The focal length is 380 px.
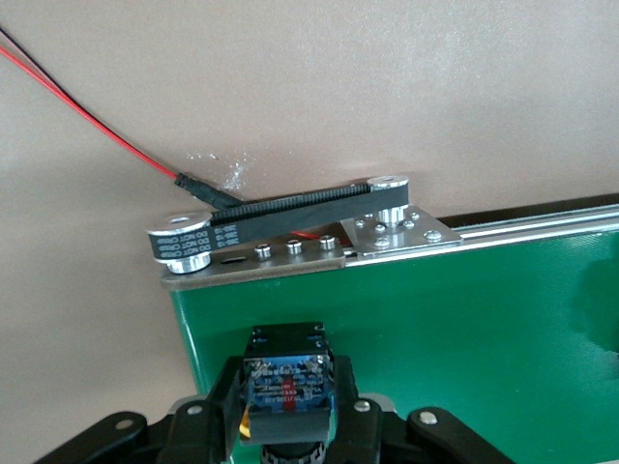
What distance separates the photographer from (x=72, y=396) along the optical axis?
9.85 inches

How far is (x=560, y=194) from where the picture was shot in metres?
0.239

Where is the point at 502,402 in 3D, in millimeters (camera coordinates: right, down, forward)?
(101, 89, 198)

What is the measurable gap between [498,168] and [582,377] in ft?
0.409

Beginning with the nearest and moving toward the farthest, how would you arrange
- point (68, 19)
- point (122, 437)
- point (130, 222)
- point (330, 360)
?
point (122, 437) → point (330, 360) → point (68, 19) → point (130, 222)

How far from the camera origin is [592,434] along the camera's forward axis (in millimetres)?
212

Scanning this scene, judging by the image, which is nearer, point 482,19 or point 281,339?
point 281,339

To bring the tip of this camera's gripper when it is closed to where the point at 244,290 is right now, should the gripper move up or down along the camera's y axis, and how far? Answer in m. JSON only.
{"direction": "up", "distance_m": 0.039}

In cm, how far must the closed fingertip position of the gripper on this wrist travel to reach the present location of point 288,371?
2.6

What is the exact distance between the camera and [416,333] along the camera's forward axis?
179 mm

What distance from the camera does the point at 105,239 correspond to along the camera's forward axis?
0.218 m

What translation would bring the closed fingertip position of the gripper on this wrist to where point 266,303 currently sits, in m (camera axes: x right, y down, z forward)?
(-0.010, -0.033, 0.001)

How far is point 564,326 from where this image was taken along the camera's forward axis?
187 mm

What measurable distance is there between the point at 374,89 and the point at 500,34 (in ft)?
0.245

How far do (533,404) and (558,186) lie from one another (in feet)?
0.438

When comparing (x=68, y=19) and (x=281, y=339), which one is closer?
(x=281, y=339)

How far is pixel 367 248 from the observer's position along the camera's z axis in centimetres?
17.0

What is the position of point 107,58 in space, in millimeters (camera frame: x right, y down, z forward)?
(-104, -90, 188)

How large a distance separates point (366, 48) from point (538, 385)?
20.1 centimetres

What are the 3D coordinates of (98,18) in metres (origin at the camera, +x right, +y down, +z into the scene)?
(-0.105, -0.106, 0.182)

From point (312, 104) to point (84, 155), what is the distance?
12.7cm

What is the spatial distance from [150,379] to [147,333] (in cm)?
3.6

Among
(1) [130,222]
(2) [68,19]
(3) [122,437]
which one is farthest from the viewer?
(1) [130,222]

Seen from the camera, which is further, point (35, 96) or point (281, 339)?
point (35, 96)

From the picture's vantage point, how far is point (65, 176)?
204 mm

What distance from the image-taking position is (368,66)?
202 millimetres

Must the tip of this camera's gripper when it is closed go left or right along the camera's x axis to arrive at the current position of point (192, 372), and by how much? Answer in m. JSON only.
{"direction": "left", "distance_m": 0.047}
